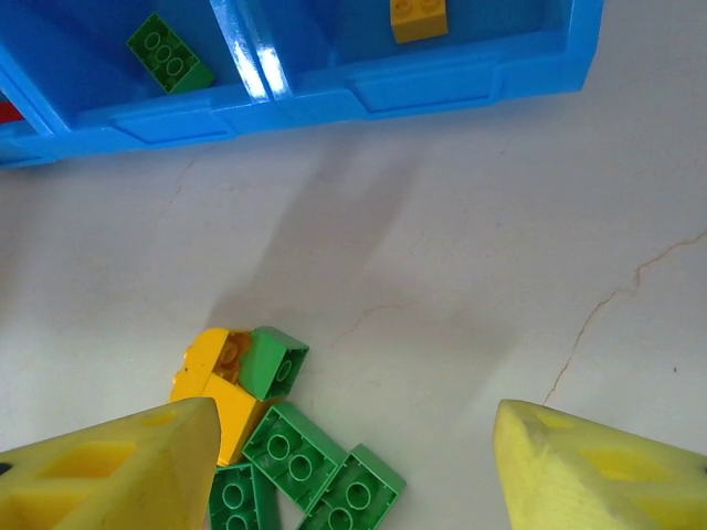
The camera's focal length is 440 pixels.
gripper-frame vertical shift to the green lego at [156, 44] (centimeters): 7.5 up
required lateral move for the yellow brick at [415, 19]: right
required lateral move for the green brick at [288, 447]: left
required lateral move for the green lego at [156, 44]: left
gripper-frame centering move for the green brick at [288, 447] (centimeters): 3.5 left / 11.8 down
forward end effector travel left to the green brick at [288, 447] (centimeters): 9.2
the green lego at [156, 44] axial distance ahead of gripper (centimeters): 26.8
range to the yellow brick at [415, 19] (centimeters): 24.8
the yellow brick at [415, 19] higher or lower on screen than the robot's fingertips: higher
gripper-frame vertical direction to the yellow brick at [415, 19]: up
